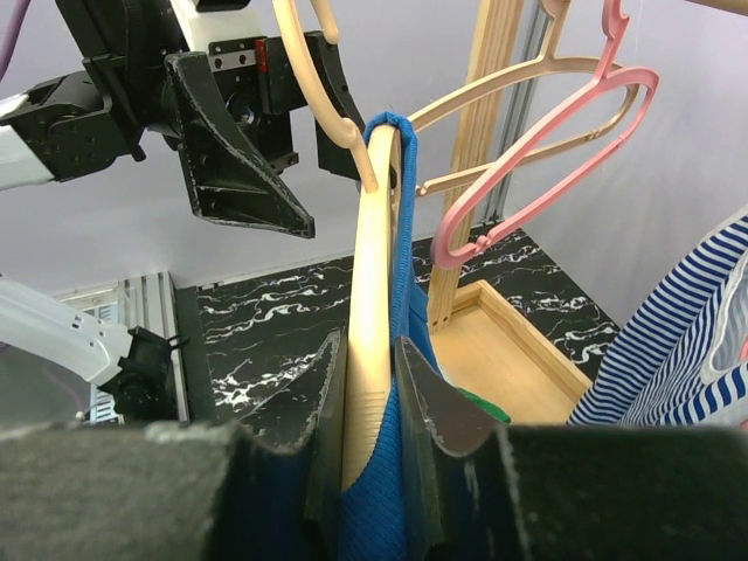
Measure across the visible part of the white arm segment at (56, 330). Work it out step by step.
True size ≈ 6.0 cm
Opposite edges: (46, 357), (67, 305)
Size in the image = √((67 − 46)² + (357 − 305)²) = 56 px
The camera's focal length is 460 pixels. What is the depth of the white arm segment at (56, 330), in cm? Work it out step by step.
Depth = focal length × true size ÷ size in the image = 460 × 6.0 ÷ 56 = 49.3 cm
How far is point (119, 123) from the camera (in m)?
0.33
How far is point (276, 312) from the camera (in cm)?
82.0
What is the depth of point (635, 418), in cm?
43.8
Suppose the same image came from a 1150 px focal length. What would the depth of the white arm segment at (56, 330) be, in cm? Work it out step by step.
Depth = focal length × true size ÷ size in the image = 1150 × 6.0 ÷ 56 = 123.2 cm
